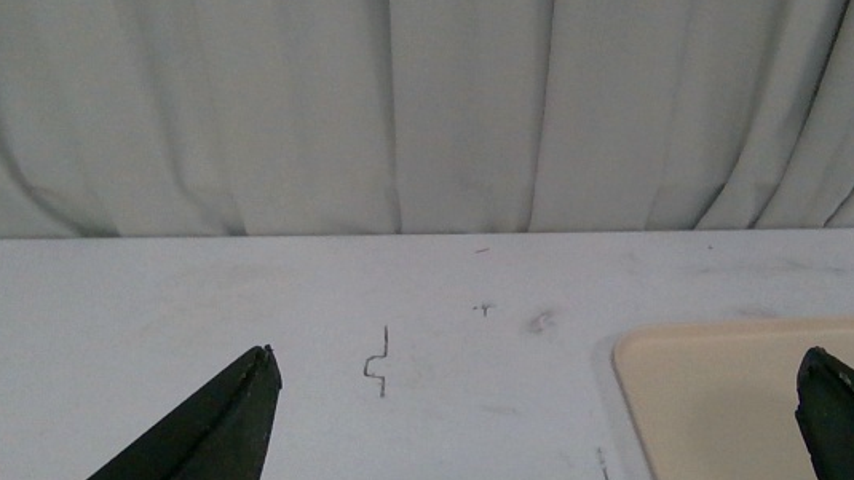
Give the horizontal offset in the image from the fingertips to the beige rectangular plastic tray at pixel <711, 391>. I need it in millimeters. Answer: I'd say 157 mm right.
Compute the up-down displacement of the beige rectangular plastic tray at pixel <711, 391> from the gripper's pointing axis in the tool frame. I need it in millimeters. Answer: Looks like 249 mm down.
